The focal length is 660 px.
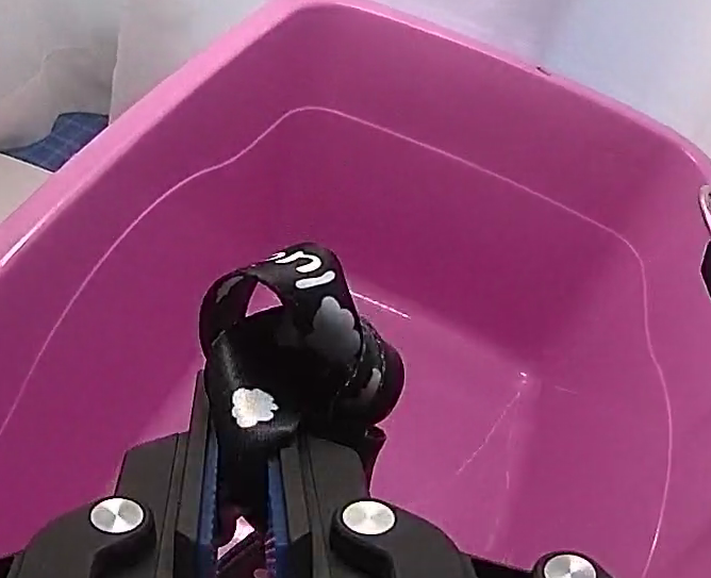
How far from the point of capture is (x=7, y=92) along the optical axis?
398 mm

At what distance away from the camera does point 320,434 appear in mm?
107

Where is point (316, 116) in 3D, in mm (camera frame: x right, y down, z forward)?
(-21, -97, 359)

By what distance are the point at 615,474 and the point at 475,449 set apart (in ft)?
0.410

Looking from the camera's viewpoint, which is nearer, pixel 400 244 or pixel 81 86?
pixel 400 244

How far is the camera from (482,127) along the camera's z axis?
339 millimetres

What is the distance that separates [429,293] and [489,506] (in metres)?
0.140

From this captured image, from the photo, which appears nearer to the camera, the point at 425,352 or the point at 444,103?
the point at 444,103

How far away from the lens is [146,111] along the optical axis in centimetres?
23.0

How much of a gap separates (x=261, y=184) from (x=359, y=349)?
0.852 ft

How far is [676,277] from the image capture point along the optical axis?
29.3 cm

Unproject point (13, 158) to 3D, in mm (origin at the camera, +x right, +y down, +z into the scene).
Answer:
(-260, -98, 443)

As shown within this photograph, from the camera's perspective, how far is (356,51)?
332 mm

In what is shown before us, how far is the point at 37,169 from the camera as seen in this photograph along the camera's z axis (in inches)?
16.93

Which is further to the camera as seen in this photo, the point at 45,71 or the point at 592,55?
the point at 45,71

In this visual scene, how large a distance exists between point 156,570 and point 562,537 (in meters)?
0.258

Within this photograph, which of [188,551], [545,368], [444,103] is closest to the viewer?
[188,551]

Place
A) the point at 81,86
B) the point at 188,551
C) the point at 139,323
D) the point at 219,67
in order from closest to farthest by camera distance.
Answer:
the point at 188,551, the point at 219,67, the point at 139,323, the point at 81,86

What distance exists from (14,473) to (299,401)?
16.8 centimetres

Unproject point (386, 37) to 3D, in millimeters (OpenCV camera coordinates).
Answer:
(19, -129, 323)

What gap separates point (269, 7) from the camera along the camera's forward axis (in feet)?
0.974

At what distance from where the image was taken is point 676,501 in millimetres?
210

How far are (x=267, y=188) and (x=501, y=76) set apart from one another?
144mm
